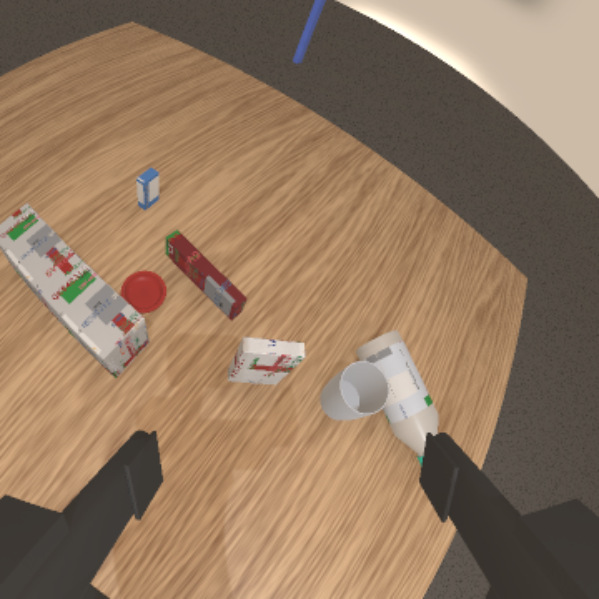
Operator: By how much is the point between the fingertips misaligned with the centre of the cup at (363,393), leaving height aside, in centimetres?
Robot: Around 15.7 cm
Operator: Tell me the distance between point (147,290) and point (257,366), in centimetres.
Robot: Around 16.6 cm
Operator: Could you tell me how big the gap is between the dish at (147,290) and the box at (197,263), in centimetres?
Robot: Around 2.8 cm
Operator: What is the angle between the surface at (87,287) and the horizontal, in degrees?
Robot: Around 0°
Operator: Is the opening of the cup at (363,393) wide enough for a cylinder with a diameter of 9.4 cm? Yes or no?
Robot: No
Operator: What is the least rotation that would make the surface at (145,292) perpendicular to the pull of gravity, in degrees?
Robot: Around 0°
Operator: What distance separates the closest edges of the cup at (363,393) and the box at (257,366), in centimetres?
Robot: Around 4.9 cm
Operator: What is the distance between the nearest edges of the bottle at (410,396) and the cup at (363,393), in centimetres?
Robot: Around 0.9 cm
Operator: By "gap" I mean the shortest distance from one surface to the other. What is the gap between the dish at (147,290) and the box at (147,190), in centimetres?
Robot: Around 9.8 cm
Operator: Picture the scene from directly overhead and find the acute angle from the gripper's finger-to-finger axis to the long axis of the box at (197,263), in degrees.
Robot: Around 40°
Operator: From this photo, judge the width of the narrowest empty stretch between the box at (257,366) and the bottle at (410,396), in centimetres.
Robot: Around 9.5 cm
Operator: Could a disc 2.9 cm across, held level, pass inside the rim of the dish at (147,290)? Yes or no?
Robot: Yes
